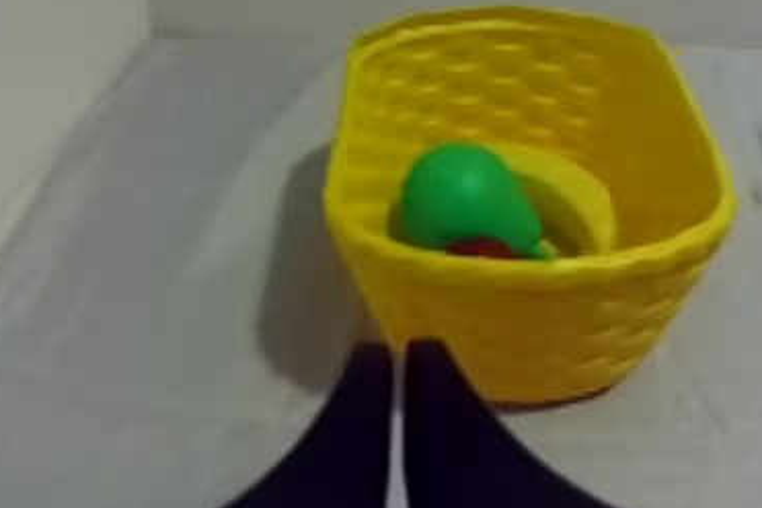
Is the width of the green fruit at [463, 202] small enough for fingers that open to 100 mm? Yes
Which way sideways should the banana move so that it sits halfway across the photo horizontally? Left
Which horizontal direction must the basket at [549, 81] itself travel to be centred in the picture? Left
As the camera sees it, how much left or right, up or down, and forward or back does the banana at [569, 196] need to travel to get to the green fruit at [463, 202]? Left by 68 mm; down by 3 mm; back by 33 mm
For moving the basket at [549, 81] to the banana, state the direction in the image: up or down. Down
